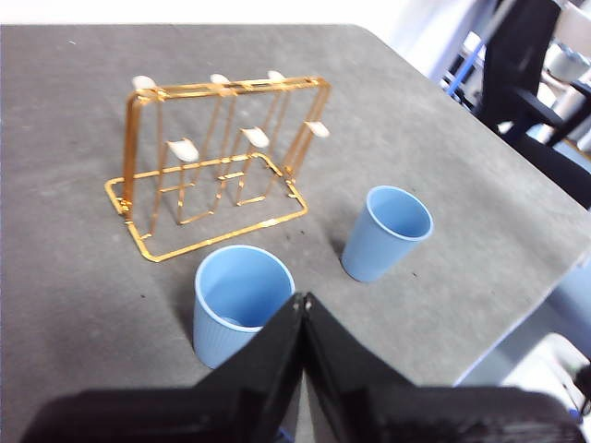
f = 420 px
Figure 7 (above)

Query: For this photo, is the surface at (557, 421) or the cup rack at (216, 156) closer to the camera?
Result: the surface at (557, 421)
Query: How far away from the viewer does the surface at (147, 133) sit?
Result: 58.2cm
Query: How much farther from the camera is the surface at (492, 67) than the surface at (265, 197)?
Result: 86.2cm
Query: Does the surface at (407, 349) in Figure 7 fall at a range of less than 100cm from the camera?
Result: yes
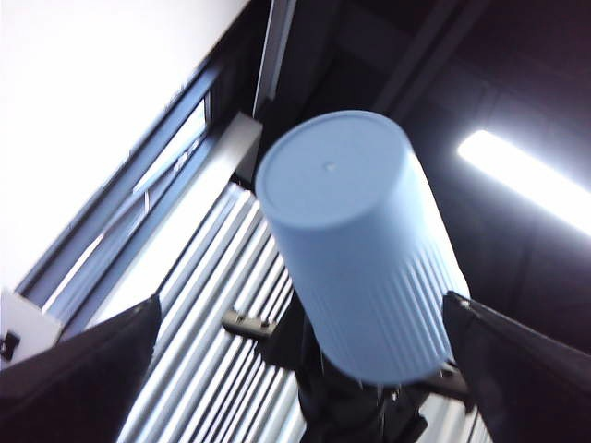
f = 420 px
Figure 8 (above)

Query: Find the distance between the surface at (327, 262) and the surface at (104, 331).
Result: 8.6cm
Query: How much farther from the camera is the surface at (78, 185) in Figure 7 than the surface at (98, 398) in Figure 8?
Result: 38.9cm
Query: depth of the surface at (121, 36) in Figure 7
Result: 71.1cm
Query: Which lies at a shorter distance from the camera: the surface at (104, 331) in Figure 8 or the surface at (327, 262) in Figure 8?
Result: the surface at (104, 331) in Figure 8
